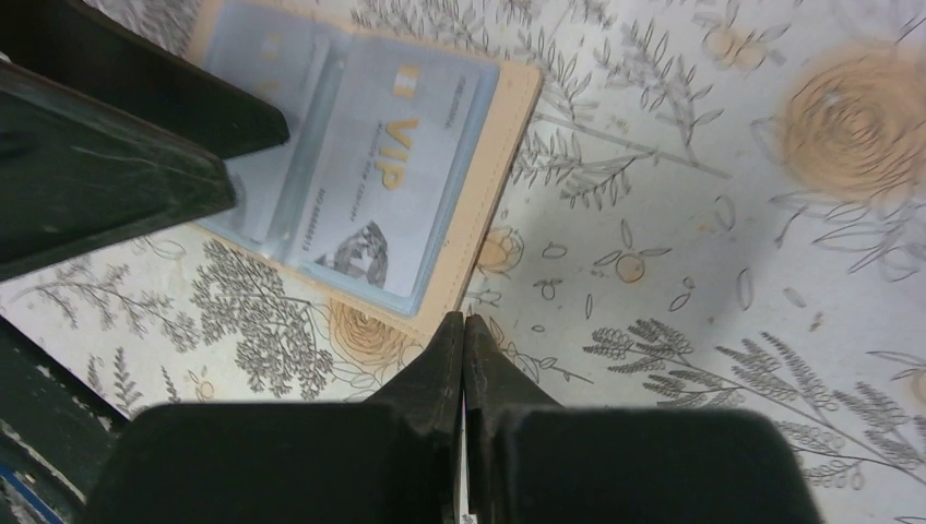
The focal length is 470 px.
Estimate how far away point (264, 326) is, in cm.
20.2
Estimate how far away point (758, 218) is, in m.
0.147
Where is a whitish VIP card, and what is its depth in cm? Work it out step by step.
Pixel: (403, 100)
Endpoints: (352, 276), (419, 49)
Apparent size = sqrt((419 - 352)**2 + (276 - 49)**2) = 237 px
True size ~ 8.9 cm
Distance from the camera = focal length * true size / apparent size = 470 * 8.9 / 237 = 17.6 cm
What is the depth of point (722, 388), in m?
0.149
